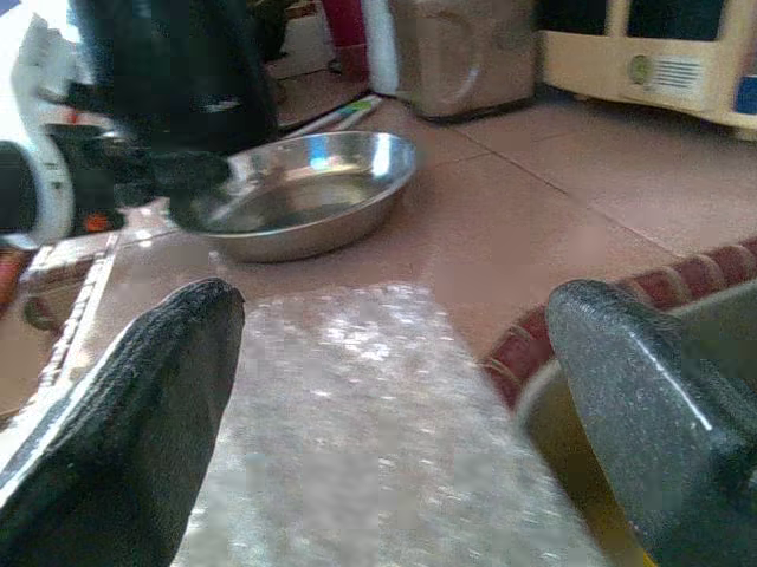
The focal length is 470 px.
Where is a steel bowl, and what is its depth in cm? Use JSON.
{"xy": [316, 191], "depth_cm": 35.1}
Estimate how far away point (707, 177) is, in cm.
27.6
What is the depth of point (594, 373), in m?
0.082
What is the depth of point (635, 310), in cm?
7.6
